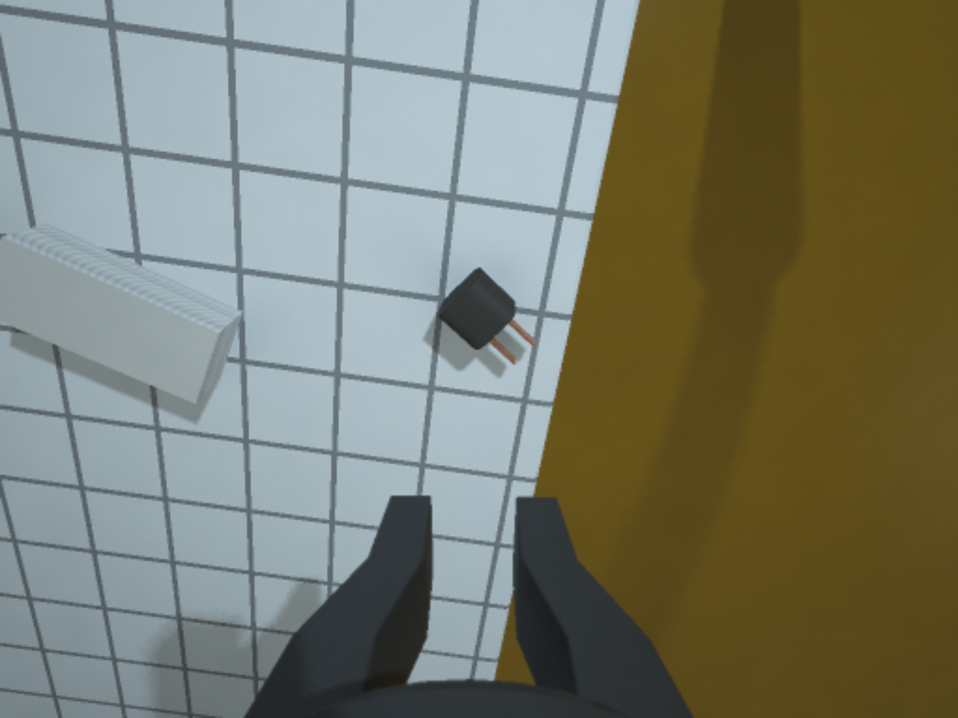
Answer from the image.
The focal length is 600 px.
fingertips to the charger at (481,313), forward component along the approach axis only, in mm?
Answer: approx. 132 mm
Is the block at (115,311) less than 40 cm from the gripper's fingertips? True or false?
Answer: true
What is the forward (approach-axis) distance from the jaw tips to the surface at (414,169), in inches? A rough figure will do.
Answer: approx. 6 in
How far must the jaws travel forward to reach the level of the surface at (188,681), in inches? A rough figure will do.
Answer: approx. 6 in
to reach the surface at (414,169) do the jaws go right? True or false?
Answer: false
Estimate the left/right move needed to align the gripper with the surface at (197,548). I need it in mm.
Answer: 167 mm to the left
